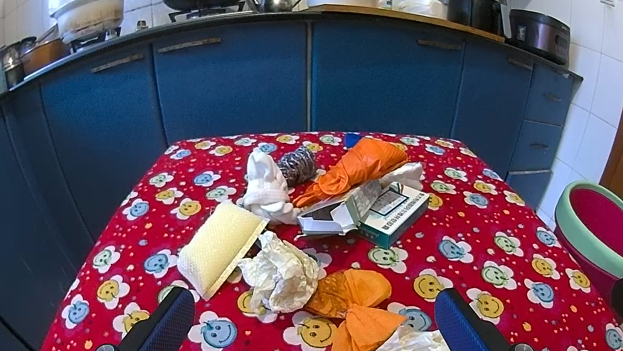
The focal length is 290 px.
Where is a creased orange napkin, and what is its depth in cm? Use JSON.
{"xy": [356, 307], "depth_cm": 19.1}
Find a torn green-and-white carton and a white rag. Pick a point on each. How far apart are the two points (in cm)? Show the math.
Torn green-and-white carton: at (384, 214), depth ≈ 27.9 cm
White rag: at (266, 186), depth ≈ 28.4 cm
Difference across the image ≈ 12.1 cm
Depth difference = 28.4 − 27.9 = 0.5 cm
Straight-line distance = √(difference across the image² + depth difference²) = √(12.1² + 0.5²) = 12.1 cm
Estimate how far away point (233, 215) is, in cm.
25.8
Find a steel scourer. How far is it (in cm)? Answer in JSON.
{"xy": [297, 166], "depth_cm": 34.3}
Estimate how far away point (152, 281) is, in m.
0.23
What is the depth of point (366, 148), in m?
0.27
